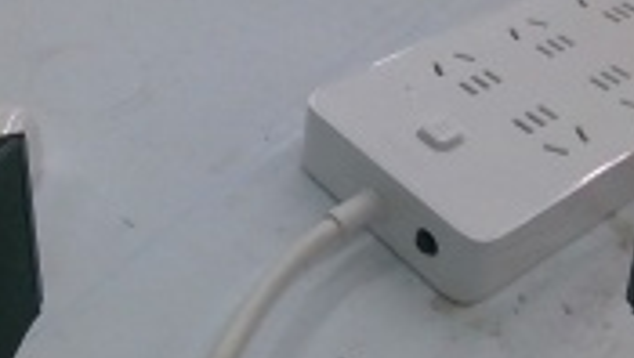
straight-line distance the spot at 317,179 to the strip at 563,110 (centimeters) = 8.9
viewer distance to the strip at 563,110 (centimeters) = 27.9
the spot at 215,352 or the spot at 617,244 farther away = spot at 617,244
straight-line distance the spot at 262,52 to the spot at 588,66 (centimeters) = 13.4
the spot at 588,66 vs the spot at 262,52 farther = spot at 262,52
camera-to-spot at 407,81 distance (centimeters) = 28.6
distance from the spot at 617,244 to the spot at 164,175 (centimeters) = 16.0
